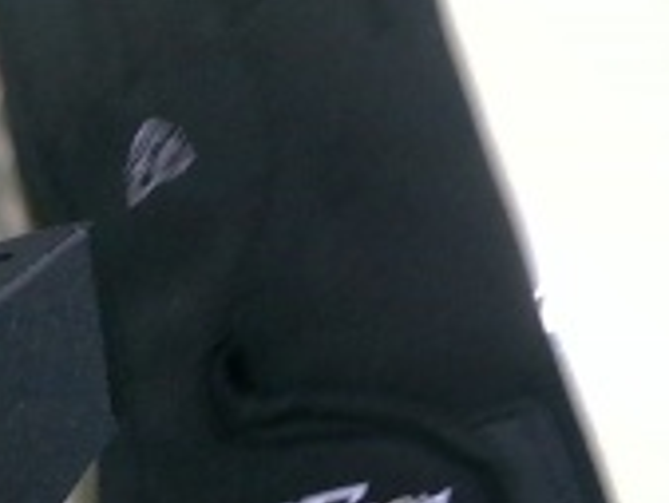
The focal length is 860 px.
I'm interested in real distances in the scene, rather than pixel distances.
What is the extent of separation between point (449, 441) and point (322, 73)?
0.08m

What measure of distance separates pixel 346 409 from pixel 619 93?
11.2 cm

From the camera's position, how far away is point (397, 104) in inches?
7.16

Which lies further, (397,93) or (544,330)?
(397,93)

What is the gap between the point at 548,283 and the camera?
19.5cm

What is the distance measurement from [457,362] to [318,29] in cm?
7.8

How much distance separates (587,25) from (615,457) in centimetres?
10.9

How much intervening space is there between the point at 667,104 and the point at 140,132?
4.97 inches

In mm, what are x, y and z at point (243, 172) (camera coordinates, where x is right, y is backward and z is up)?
(-17, -174, 15)

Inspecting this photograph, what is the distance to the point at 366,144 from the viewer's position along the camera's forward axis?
17.7 cm

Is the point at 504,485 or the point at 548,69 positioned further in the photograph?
the point at 548,69

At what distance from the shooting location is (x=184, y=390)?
0.540 feet

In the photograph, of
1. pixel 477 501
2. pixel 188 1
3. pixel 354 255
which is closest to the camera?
pixel 477 501

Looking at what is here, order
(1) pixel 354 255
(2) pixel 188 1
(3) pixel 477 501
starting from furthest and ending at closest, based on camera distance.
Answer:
(2) pixel 188 1 → (1) pixel 354 255 → (3) pixel 477 501

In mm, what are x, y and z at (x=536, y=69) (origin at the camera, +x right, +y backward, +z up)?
(51, -210, 45)

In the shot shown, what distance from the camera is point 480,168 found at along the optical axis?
178 millimetres

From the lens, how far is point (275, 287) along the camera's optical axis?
0.17 m

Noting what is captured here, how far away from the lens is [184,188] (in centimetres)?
17.5

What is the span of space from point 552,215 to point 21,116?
11.9cm

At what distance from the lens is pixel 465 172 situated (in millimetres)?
177

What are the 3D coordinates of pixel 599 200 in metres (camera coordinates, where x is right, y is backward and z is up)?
(0.064, -0.201, 0.013)

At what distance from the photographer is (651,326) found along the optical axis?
19.0 centimetres

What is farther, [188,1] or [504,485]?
[188,1]
